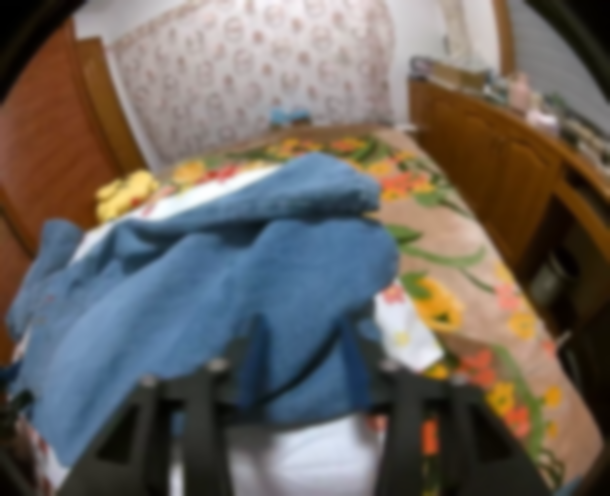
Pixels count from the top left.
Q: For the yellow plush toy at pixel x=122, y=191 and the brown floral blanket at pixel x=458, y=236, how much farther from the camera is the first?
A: 350 millimetres
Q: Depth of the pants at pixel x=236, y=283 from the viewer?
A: 126 millimetres
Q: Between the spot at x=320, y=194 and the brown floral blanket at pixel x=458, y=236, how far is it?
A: 490 millimetres
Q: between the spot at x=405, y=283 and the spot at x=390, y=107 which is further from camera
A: the spot at x=390, y=107
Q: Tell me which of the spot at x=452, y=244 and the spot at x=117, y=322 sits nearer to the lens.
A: the spot at x=117, y=322
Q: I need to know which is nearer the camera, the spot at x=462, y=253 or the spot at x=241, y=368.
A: the spot at x=241, y=368
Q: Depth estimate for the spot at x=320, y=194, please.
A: 168 millimetres
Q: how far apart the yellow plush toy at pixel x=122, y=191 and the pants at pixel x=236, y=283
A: 1135 millimetres
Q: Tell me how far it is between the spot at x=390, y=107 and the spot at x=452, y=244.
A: 1638 millimetres
